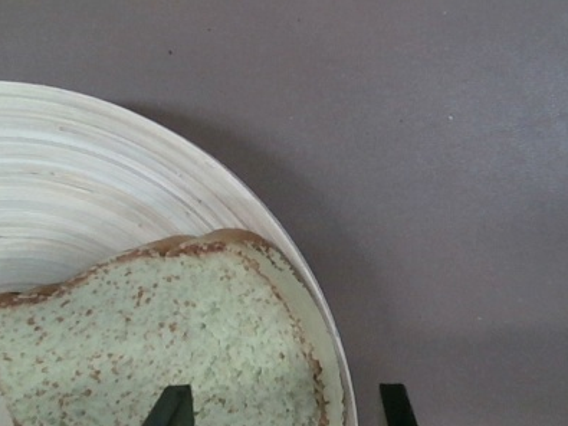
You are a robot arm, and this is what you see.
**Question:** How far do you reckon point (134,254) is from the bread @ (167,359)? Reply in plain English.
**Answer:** Just about 4.3 centimeters.

